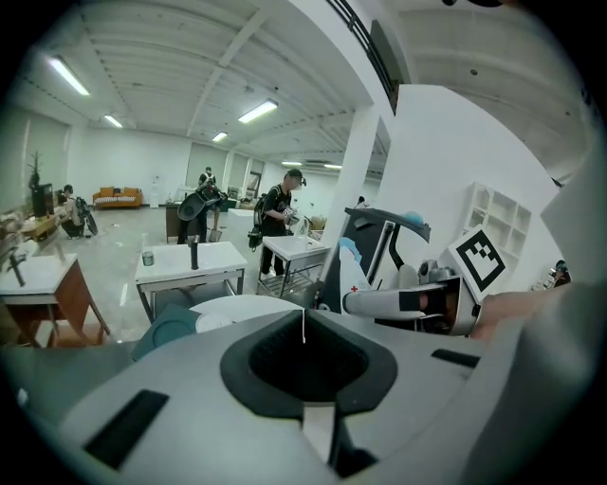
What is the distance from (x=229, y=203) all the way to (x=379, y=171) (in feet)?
18.87

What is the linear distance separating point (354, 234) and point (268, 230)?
43.06 inches

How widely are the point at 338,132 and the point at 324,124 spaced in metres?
0.64

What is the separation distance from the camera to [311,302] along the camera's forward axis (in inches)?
59.30

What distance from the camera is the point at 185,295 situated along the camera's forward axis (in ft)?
3.24

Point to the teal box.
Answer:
(169, 329)

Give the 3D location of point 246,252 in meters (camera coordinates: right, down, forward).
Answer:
(-1.245, 0.263, 2.920)

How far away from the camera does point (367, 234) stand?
1107 millimetres

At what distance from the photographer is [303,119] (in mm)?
2694

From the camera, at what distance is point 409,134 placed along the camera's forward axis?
180.4 centimetres

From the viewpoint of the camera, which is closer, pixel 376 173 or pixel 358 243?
pixel 358 243

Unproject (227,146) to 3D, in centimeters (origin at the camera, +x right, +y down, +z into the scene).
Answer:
(-307.4, -373.0, 469.1)

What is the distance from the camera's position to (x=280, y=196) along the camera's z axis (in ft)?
5.55

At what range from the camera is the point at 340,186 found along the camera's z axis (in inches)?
68.80

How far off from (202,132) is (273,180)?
3187mm

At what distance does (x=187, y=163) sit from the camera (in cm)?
416.9

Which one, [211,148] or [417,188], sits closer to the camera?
[417,188]
